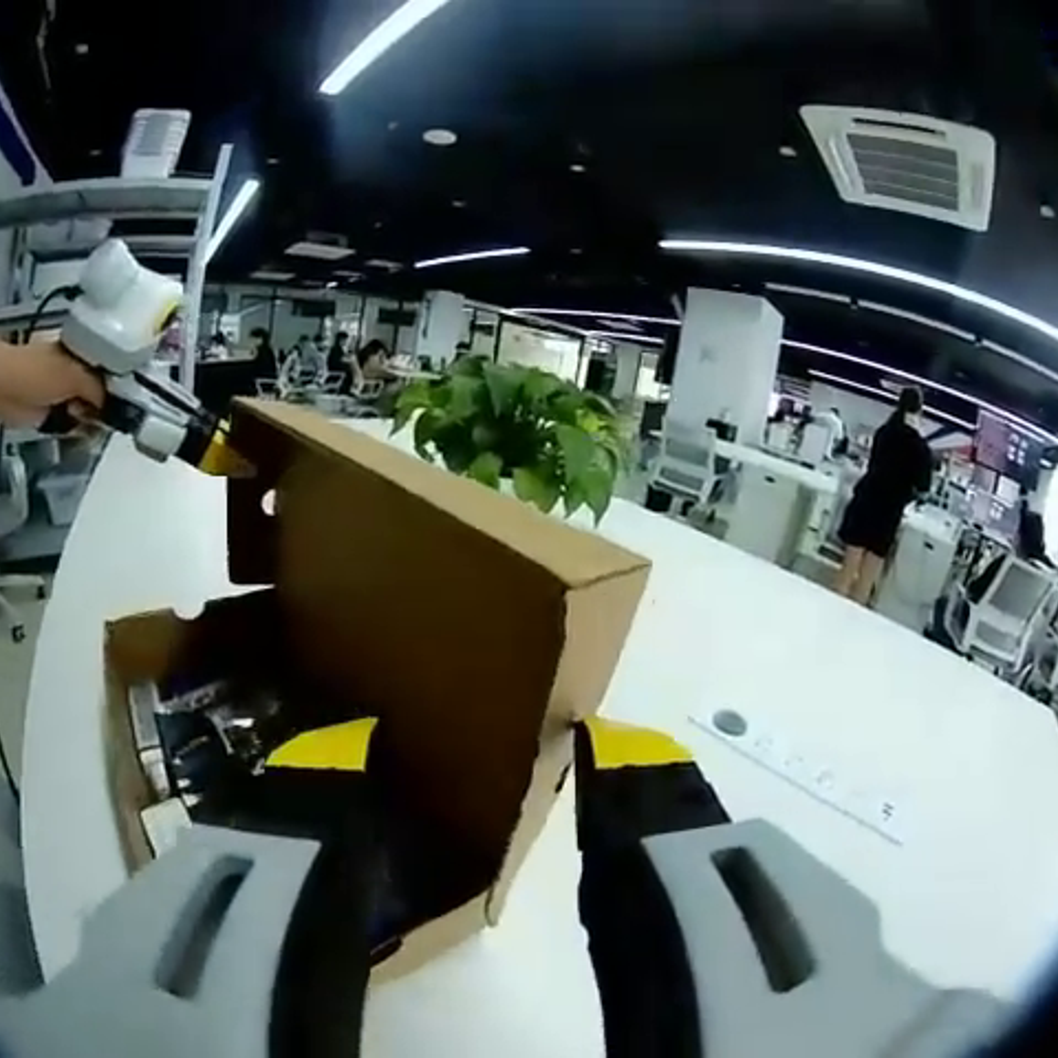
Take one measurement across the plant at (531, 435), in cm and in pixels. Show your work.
Real size ≈ 33.1 cm
Edge pixels: (413, 384), (617, 472)
Size in the image = √((617 - 413)² + (472 - 384)²) = 222 px
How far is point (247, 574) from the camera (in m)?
0.345
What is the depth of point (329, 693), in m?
0.295
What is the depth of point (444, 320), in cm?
569.2
